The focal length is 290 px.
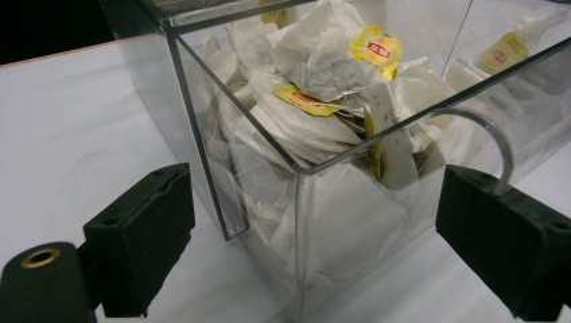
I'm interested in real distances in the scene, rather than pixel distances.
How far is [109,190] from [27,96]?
0.511 ft

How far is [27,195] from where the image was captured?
0.584ft

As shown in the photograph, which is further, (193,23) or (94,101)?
(94,101)

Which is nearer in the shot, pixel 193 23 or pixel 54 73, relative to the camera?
pixel 193 23

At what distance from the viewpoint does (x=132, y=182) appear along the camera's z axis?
18.5cm

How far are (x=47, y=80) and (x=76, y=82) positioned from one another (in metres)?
0.03

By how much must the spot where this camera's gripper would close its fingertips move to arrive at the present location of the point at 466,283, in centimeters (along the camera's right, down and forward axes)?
(7.8, 5.2, 2.7)

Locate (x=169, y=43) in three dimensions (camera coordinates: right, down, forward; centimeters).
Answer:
(-3.0, -3.0, 7.5)

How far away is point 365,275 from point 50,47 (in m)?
1.81

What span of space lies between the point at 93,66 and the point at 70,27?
4.647 feet

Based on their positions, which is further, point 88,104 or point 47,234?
point 88,104

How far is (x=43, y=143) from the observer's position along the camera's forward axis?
8.31 inches

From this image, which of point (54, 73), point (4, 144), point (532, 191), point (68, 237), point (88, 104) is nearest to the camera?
point (68, 237)

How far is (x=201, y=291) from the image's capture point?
0.14 m

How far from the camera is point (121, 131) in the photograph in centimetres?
22.0

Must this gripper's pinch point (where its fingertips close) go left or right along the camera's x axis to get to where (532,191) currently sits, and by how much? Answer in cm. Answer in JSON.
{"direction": "right", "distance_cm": 14.3}

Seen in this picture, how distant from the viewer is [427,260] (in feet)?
0.49

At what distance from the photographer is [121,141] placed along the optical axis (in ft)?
0.69

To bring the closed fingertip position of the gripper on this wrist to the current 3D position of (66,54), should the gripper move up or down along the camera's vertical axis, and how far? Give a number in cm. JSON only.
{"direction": "up", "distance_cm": 12.2}

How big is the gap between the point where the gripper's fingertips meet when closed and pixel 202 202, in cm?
8.6

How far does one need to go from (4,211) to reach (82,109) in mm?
101

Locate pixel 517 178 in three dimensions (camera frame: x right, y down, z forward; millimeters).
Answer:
(144, 10, 179)

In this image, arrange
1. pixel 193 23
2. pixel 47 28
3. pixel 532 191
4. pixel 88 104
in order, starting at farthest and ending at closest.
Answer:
pixel 47 28
pixel 88 104
pixel 532 191
pixel 193 23

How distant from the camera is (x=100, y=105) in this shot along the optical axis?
24.3cm

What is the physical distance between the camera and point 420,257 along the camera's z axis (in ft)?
0.49

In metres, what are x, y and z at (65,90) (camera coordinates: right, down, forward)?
(-0.197, -0.063, 0.258)

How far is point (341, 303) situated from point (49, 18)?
1.75 m
